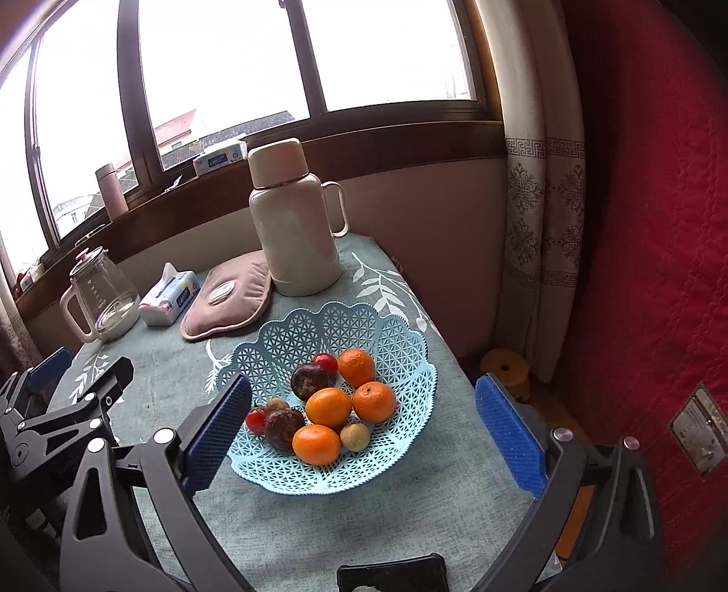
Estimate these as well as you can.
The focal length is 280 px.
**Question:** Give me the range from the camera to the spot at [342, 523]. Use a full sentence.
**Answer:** The camera is separated from the spot at [342, 523] by 168 millimeters.

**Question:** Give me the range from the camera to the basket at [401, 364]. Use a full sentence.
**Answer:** The camera is separated from the basket at [401, 364] by 274 millimeters.

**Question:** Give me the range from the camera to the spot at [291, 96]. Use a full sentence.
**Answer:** The camera is separated from the spot at [291, 96] by 617 millimeters.

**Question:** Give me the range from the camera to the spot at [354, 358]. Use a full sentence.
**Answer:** The camera is separated from the spot at [354, 358] by 270 millimeters.

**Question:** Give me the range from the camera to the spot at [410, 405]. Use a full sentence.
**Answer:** The camera is separated from the spot at [410, 405] by 233 millimeters.

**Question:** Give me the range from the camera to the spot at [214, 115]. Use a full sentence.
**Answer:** The camera is separated from the spot at [214, 115] by 589 millimeters.

